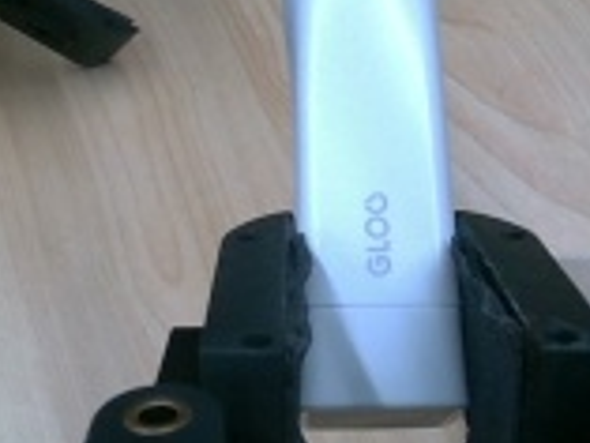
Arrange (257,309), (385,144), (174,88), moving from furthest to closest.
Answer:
(174,88)
(385,144)
(257,309)

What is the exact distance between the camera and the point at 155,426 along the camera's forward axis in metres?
0.07

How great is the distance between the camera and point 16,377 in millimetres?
229

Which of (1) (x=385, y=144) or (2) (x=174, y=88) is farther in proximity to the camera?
(2) (x=174, y=88)

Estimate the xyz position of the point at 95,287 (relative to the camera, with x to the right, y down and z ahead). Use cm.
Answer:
(-5.9, 1.9, 24.2)

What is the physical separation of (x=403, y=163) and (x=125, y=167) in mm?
176

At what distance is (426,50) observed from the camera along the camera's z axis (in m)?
0.11

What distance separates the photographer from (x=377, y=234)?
0.319 ft

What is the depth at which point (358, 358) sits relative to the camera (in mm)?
92

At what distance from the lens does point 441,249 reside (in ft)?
0.32

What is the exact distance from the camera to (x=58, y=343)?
234 millimetres

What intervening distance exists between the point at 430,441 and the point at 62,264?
11.9 cm

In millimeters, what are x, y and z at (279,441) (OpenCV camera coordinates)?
(-1, 20, 74)

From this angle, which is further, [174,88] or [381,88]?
[174,88]

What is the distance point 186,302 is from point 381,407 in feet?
0.50

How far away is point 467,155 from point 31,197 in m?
0.14

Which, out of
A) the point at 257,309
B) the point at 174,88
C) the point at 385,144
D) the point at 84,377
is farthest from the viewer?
the point at 174,88

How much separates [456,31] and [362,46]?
186mm

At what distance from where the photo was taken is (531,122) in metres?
0.26

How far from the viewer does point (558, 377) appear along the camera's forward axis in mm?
72

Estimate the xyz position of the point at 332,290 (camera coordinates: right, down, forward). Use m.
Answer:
(0.004, 0.008, 0.095)
